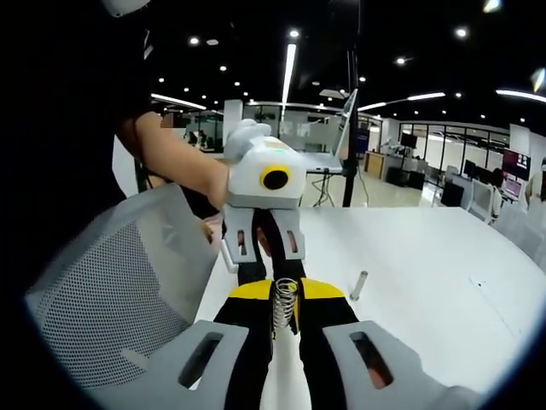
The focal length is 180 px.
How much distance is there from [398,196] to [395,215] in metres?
3.661

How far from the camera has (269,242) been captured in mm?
194

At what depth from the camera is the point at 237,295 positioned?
0.084m

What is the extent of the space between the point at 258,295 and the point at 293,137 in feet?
18.621

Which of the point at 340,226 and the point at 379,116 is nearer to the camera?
the point at 340,226

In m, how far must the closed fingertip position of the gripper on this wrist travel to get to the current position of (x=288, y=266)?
0.040

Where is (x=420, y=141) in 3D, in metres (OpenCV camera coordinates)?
(4.708, -2.014, 4.482)

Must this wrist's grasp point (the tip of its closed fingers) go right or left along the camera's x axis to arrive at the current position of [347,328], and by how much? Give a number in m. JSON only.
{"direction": "right", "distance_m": 0.022}

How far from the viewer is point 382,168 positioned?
4.371m

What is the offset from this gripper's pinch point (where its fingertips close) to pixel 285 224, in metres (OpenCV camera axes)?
(0.001, -0.038, 0.063)

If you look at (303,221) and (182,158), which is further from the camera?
(303,221)

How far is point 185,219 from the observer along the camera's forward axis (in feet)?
0.965

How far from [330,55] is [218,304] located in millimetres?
4291

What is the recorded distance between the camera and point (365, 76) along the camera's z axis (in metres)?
3.330

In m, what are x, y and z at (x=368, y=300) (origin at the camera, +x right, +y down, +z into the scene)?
(0.147, 0.165, 0.243)

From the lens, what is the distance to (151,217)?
0.730 ft

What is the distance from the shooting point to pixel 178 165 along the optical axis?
24.2cm

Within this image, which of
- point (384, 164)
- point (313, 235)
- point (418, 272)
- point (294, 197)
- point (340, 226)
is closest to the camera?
point (294, 197)

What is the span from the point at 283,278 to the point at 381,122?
6618 mm

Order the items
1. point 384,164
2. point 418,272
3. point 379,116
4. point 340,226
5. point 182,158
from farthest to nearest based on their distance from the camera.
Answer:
1. point 379,116
2. point 384,164
3. point 340,226
4. point 418,272
5. point 182,158

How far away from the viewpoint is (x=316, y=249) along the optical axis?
15.24 inches

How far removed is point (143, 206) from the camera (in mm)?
213

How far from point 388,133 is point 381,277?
6457mm

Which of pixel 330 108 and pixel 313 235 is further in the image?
pixel 330 108

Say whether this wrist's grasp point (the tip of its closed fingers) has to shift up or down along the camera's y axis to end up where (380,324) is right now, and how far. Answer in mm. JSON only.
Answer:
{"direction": "down", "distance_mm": 122}

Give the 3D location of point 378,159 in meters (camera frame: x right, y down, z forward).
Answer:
(2.785, -1.190, 4.500)

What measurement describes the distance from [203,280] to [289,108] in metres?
5.872
